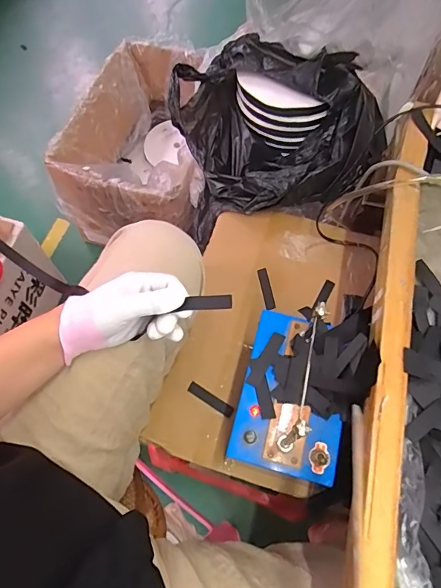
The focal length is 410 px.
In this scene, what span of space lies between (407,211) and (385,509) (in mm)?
308

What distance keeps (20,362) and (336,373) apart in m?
0.318

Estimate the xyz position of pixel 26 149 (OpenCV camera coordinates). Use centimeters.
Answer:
(-68.3, -50.8, 145.4)

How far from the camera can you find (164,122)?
130.2 centimetres

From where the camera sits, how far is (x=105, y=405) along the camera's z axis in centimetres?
45.5

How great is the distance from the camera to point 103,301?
15.64 inches

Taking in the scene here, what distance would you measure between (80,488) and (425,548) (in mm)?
309

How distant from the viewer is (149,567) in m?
0.358

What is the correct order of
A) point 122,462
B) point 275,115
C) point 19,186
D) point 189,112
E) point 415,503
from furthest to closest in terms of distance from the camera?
point 19,186 → point 189,112 → point 275,115 → point 122,462 → point 415,503

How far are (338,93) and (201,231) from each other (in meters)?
0.326

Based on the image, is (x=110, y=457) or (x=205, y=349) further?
(x=205, y=349)

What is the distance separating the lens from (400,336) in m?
0.401

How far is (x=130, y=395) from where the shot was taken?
48.2cm

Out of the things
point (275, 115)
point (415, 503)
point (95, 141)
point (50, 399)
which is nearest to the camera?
point (415, 503)

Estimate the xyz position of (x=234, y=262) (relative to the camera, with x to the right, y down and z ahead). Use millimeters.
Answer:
(24, -52, 675)

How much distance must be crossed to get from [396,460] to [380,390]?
0.200ft

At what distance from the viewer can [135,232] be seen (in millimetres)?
513

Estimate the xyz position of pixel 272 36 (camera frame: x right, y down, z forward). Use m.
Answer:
(0.076, -0.379, 0.609)

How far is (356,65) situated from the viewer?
27.75 inches

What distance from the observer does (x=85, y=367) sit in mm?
447

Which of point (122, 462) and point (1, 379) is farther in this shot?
point (122, 462)

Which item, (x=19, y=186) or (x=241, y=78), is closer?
(x=241, y=78)

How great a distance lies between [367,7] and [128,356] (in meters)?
0.661
